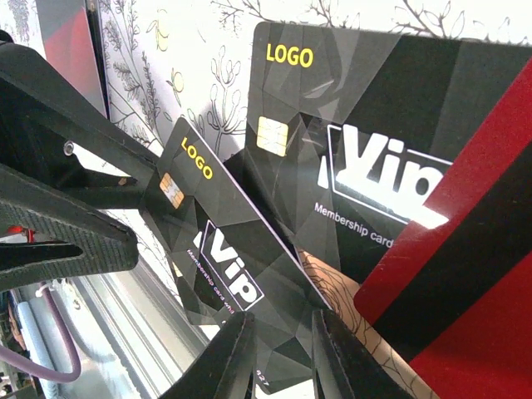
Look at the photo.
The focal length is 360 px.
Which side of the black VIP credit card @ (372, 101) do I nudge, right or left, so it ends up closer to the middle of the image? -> right
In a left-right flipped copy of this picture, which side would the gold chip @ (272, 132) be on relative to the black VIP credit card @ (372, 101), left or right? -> right
